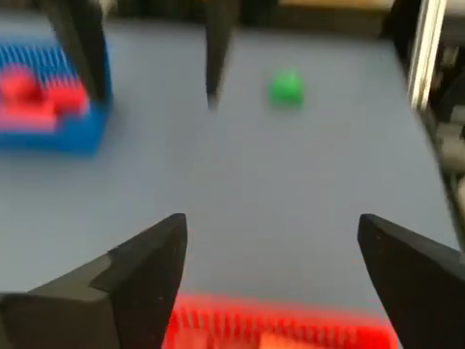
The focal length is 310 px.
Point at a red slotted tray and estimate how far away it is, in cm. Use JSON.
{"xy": [232, 319], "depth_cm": 21.9}
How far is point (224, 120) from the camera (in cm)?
34.7
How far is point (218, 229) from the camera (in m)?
0.281
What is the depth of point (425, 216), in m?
0.298
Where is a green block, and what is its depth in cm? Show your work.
Position in the image: (286, 83)
Opposite edges: (286, 70), (286, 105)
Size in the image = 105 − 70 = 35 px
Actual size ≈ 4.1 cm
Depth = focal length × actual size ÷ size in the image = 310 × 4.1 ÷ 35 = 36.3 cm
